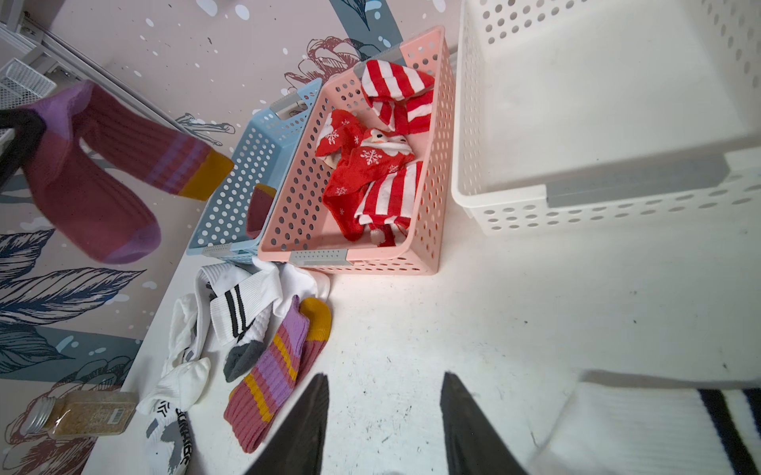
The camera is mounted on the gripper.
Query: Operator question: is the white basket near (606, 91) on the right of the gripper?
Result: yes
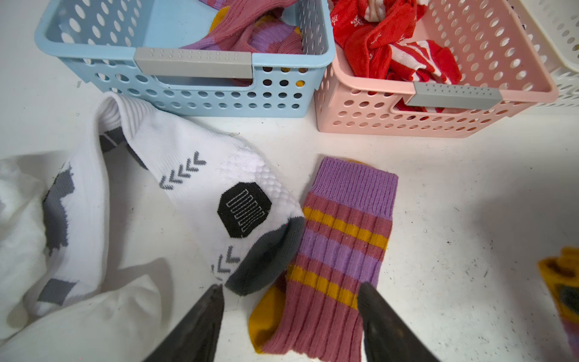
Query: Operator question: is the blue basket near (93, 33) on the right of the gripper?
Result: no
